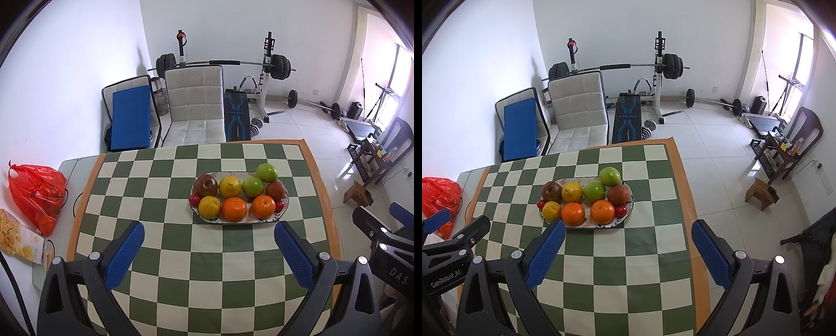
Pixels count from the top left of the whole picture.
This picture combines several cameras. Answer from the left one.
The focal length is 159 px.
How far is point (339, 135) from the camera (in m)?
1.68
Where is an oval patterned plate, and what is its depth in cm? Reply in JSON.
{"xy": [207, 219], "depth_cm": 38.5}
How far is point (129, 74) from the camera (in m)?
1.24
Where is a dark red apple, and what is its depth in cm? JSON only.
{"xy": [205, 185], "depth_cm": 40.0}
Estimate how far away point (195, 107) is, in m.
1.08
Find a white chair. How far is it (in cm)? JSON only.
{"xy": [194, 103], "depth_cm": 105.4}
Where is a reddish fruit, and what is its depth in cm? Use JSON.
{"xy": [275, 191], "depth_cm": 39.0}
